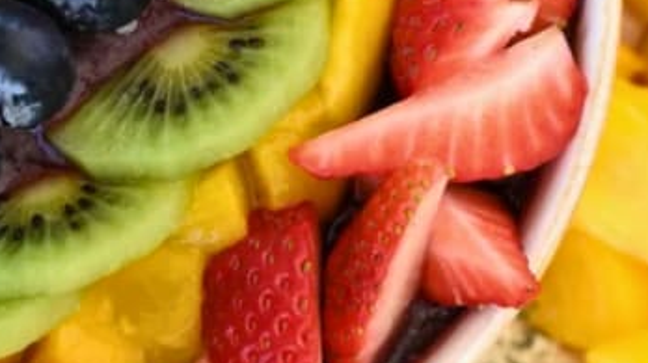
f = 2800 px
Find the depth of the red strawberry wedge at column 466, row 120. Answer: 0.334 m
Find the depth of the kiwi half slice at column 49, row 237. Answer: 0.327 m
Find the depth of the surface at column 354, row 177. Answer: 0.345 m
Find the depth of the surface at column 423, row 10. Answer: 0.337 m
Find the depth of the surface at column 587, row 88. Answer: 0.343 m
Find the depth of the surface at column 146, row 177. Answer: 0.330 m
